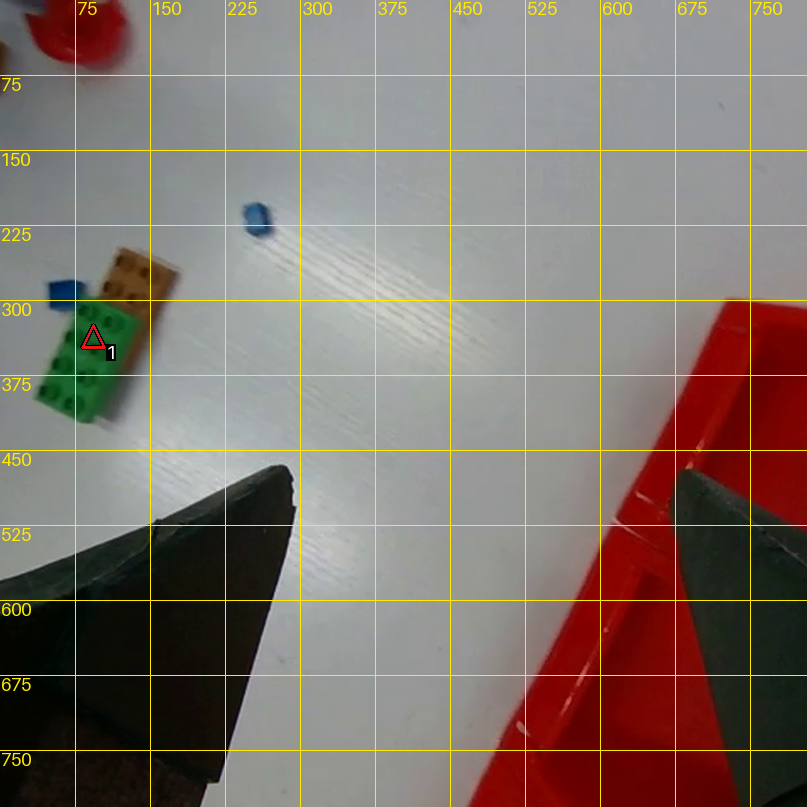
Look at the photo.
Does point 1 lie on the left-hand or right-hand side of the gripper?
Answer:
left
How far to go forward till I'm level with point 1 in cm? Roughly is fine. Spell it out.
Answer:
seventeen centimetres
